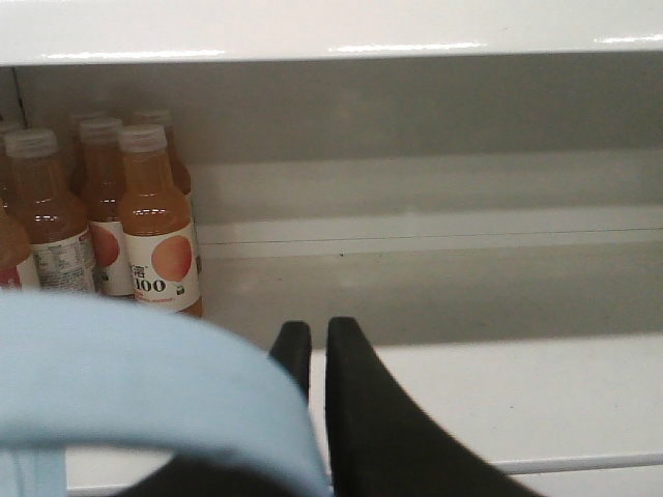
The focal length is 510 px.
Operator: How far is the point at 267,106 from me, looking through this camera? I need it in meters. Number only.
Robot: 0.583
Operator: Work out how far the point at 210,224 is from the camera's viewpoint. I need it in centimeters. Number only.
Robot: 64.1
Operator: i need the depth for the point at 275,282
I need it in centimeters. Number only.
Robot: 56.0
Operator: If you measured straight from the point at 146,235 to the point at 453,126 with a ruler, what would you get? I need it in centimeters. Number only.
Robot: 36.7
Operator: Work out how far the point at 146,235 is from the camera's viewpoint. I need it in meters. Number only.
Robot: 0.450
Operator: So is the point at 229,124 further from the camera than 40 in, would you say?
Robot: no
